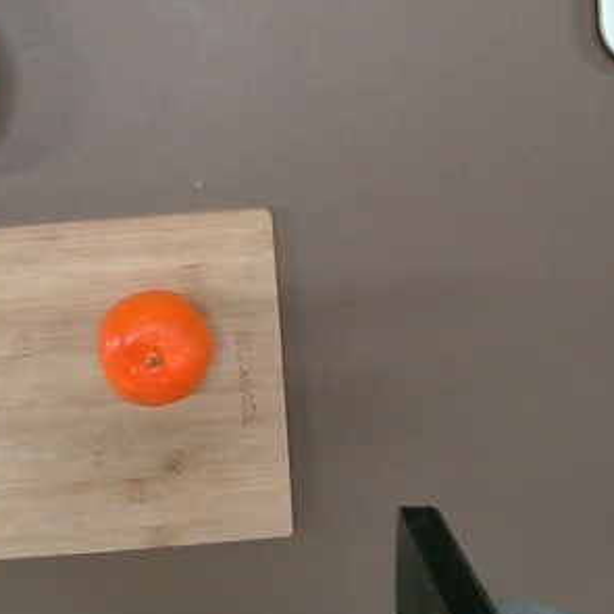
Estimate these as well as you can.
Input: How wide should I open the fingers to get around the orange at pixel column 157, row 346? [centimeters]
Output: around 7.1 cm
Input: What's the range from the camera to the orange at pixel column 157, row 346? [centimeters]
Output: around 50.4 cm
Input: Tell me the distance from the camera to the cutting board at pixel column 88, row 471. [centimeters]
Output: around 57.2 cm
